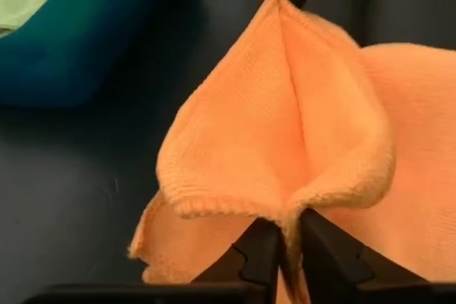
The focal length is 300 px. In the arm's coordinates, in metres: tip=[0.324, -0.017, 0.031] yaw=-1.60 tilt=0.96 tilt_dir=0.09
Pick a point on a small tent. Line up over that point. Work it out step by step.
Small tent: at (278, 121)
Going straight down, the gripper lands at: (297, 259)
Error right in the picture ~ -0.002 m
Error up in the picture ~ 0.045 m
Picture right, in the arm's axes = (cos(yaw), sin(yaw)) = (cos(-1.60), sin(-1.60)) = (-0.029, -1.000)
Picture up, in the arm's axes = (-sin(yaw), cos(yaw)) = (1.000, -0.029)
Move = error right * picture right + error up * picture up = -0.002 * (-0.029, -1.000) + 0.045 * (1.000, -0.029) = (0.045, 0.001) m
New position = tip + move = (0.324, -0.017) + (0.045, 0.001) = (0.369, -0.016) m
Distance to move = sqrt(0.045**2 + 0.001**2) = 0.045 m
Lined up already (within 0.02 m)? 0.045 >= 0.02, so no
